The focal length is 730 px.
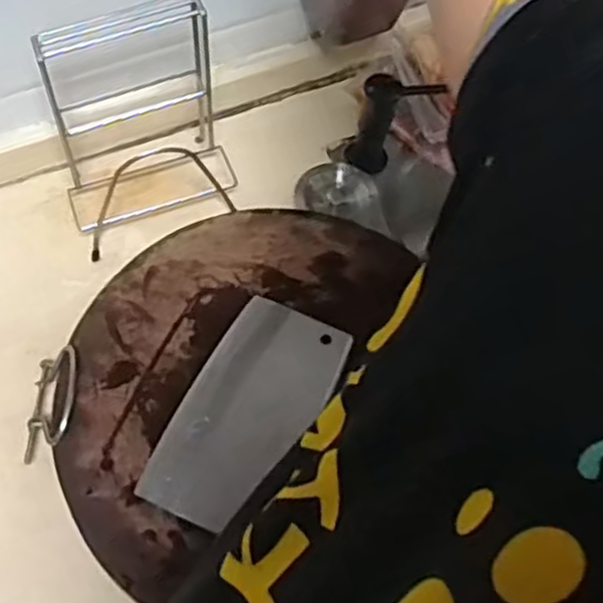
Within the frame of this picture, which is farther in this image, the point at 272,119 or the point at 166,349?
the point at 272,119

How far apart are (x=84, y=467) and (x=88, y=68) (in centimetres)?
35.3

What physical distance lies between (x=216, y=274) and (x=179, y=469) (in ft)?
0.597

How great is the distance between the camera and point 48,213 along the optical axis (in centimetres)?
74.0

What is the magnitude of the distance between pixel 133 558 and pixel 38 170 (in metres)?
0.434

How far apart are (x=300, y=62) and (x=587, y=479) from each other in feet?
2.320

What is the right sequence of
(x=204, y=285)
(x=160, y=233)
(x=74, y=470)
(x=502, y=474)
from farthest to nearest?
(x=160, y=233), (x=204, y=285), (x=74, y=470), (x=502, y=474)

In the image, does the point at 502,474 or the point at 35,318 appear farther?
the point at 35,318

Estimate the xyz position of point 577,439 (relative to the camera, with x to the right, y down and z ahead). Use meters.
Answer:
(0.063, 0.032, 0.182)

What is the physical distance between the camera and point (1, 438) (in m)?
0.630

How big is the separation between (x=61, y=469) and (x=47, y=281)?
0.209 m

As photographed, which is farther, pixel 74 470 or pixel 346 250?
pixel 346 250

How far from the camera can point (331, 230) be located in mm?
700

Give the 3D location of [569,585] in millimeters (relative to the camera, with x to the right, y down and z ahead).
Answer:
(58, 62, 174)

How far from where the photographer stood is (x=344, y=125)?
823 mm

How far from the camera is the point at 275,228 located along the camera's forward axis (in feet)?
2.293

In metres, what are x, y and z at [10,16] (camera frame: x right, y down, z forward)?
(-0.268, -0.262, 0.628)

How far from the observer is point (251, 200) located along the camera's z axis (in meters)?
0.773

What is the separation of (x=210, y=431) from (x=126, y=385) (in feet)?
0.274

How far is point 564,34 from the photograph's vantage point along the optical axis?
0.770 ft

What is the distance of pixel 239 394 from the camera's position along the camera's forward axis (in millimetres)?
610

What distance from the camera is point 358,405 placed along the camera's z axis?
269 mm

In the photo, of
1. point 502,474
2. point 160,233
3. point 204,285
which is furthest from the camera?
point 160,233
